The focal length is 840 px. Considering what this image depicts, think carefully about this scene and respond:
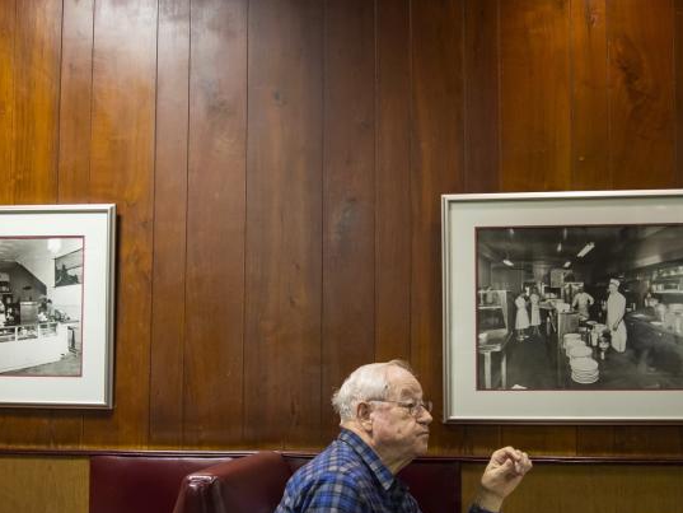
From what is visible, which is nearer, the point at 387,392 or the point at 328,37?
the point at 387,392

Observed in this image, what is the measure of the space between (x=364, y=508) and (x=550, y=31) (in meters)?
1.79

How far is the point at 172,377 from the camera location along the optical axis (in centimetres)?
301

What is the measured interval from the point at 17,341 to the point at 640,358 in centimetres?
220

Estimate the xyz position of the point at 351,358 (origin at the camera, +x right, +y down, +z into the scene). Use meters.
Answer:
(0.04, 0.36, 2.93)

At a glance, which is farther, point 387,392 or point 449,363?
point 449,363

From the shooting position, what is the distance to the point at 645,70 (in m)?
2.95

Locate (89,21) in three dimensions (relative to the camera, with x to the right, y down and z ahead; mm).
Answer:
(-945, -880, 3217)

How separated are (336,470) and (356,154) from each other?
4.10 ft

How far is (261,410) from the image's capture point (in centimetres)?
295

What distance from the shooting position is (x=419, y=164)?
9.83 feet

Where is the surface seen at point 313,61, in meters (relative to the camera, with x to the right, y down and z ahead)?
(-0.10, -0.70, 3.09)

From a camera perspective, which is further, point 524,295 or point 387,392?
point 524,295

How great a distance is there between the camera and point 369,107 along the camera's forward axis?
304 centimetres

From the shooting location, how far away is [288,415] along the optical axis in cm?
293

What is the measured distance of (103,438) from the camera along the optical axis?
118 inches

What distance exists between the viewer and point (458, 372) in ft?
9.40

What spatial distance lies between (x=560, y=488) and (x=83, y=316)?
5.82 ft

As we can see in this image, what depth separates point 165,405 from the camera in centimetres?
300

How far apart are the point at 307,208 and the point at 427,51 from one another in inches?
27.6

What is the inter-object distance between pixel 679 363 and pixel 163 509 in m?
1.80
